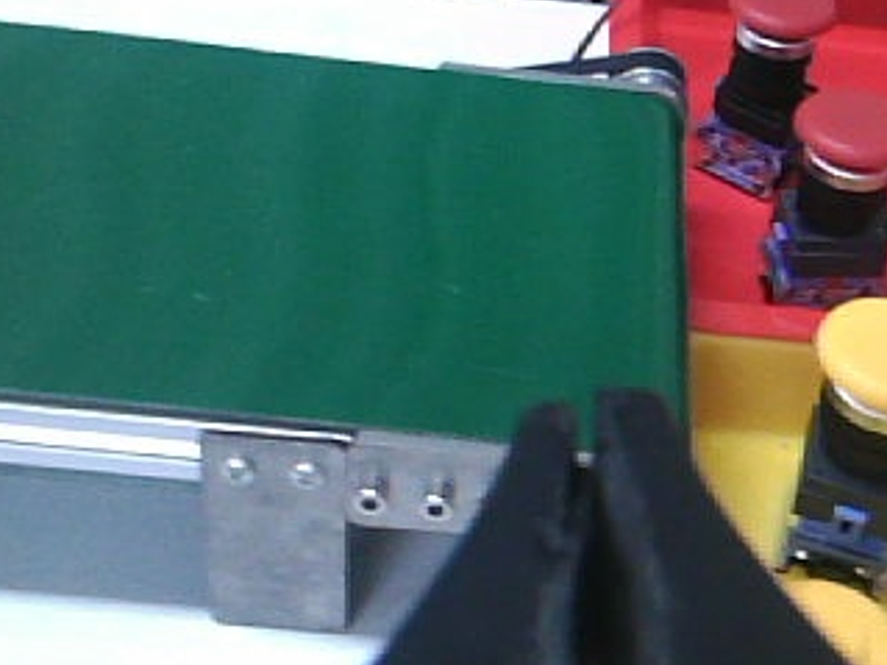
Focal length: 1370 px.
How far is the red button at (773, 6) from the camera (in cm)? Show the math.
True span: about 3.6 cm
Opposite edges: (732, 6), (835, 6)
Apparent span = 835 - 732 = 103 px
Distance = focal length * true span / apparent span = 1370 * 3.6 / 103 = 47.9 cm
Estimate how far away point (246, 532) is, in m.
0.324
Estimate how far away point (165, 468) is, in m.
0.316
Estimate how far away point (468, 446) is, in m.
0.309
